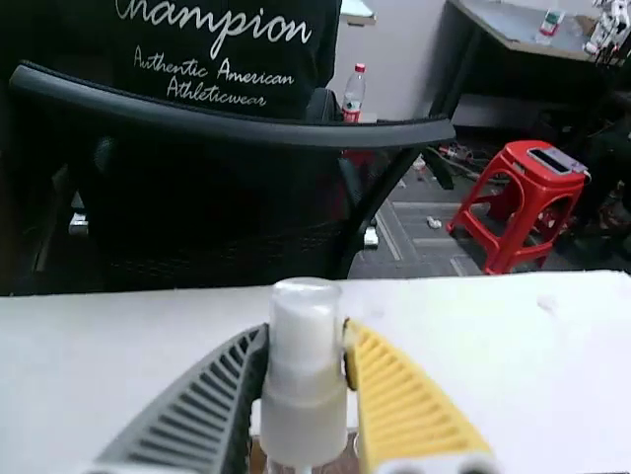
Is pulling the red stool seen at (544, 175) to the right in the photo a way to move it away from the bottle seen at (356, 86)? Answer: yes
A person stands across from the camera looking straight at it. To that person, is the bottle seen at (356, 86) on the right or left side of the red stool seen at (544, 175)? Answer: right
